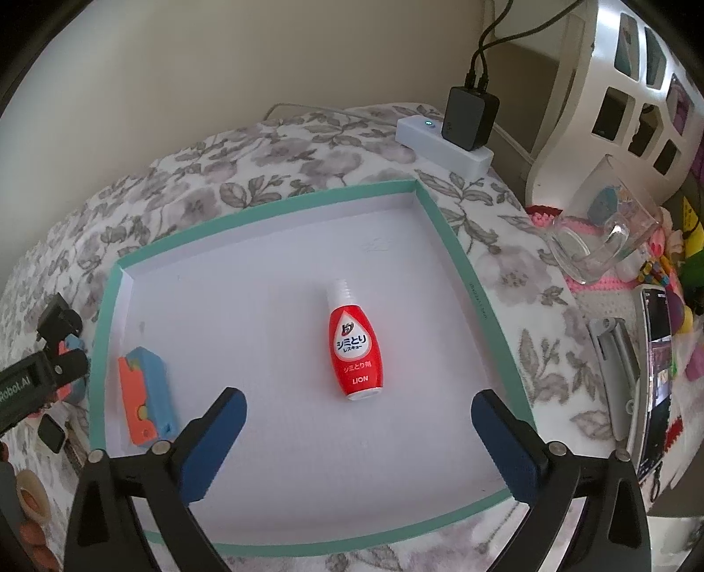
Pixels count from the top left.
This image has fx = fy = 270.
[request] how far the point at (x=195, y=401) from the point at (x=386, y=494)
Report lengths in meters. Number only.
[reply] 0.132
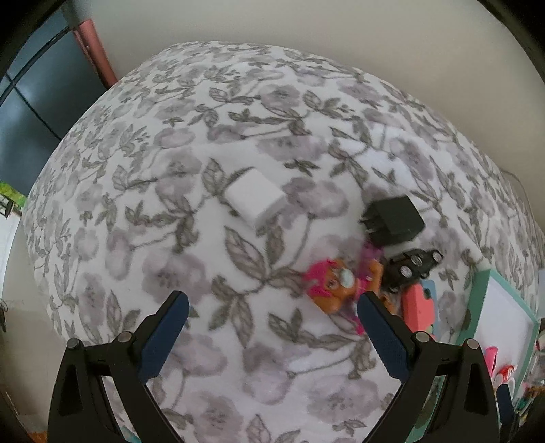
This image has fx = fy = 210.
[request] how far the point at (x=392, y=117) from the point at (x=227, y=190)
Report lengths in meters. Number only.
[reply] 0.267
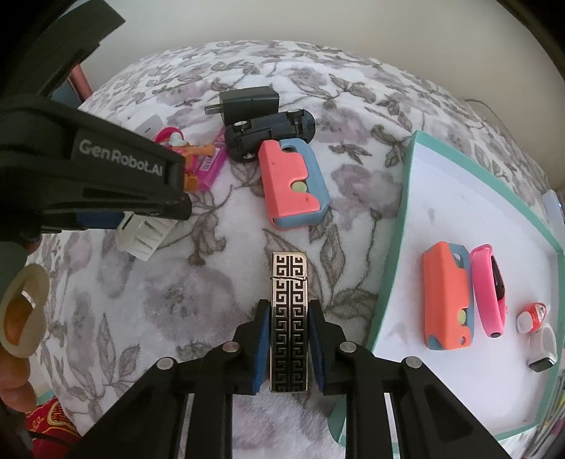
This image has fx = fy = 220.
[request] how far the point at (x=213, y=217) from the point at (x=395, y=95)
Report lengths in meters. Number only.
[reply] 0.272
